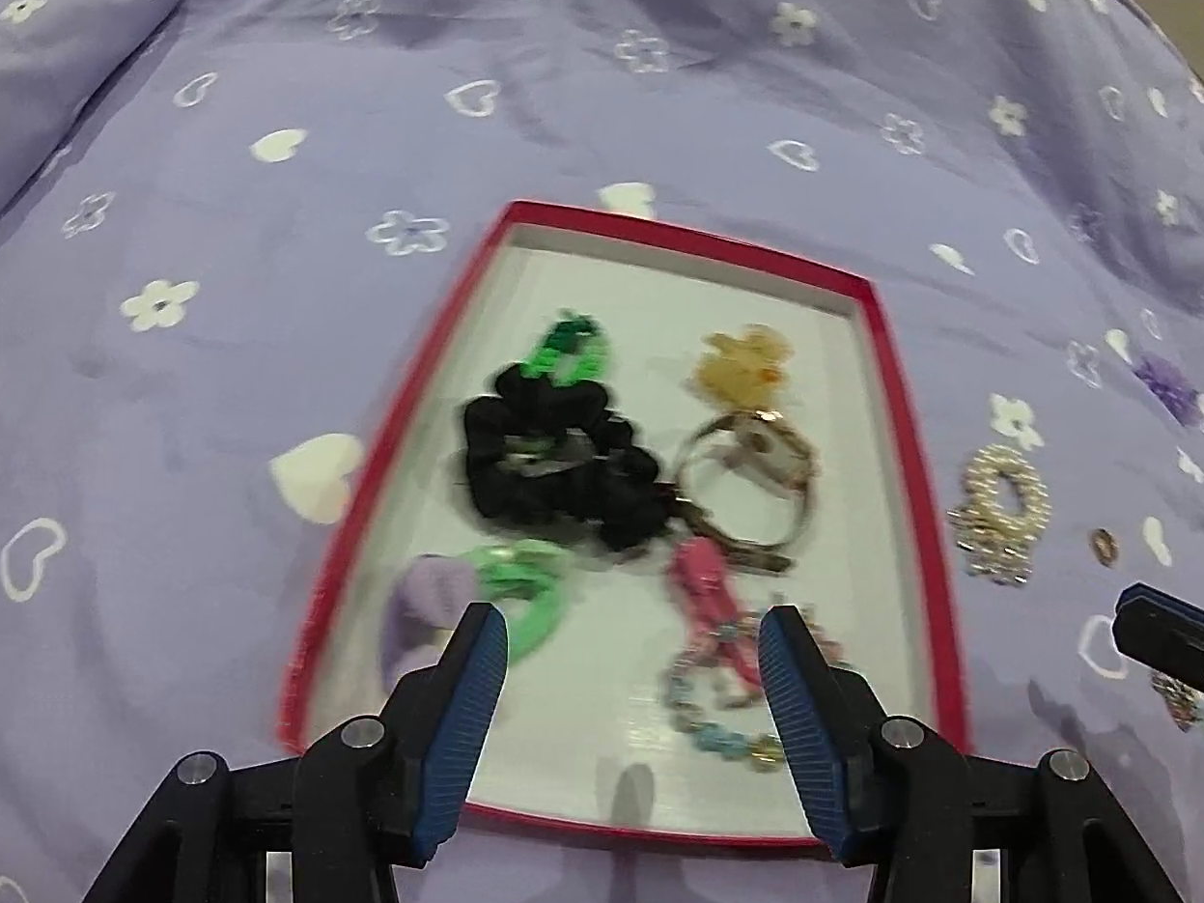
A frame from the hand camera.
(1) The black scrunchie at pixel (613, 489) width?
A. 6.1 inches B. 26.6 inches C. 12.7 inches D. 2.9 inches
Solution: D
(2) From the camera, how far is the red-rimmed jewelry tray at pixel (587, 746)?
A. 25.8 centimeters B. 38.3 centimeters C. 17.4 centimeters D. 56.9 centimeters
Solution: C
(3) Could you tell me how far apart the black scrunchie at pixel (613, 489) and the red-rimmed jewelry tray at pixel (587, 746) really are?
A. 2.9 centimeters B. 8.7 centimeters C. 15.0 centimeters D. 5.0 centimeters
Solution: B
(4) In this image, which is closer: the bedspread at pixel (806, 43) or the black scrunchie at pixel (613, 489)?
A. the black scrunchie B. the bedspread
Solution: A
